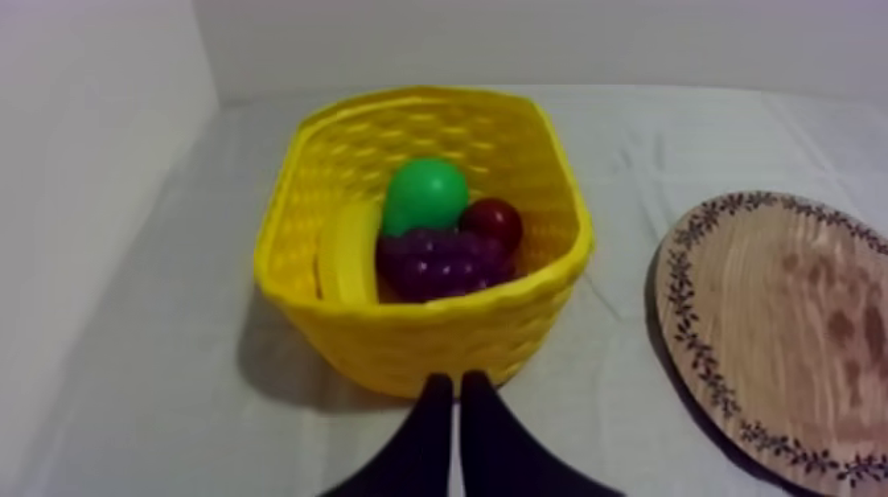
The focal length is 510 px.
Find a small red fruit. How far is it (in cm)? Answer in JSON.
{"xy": [493, 220], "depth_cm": 36.8}
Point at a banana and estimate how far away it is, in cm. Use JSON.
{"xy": [349, 249], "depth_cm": 35.3}
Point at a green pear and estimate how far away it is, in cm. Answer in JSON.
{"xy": [426, 196], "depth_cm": 37.0}
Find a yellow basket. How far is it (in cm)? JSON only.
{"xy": [395, 339], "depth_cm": 24.3}
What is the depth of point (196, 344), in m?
0.357
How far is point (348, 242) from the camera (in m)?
0.358
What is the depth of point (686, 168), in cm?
47.4
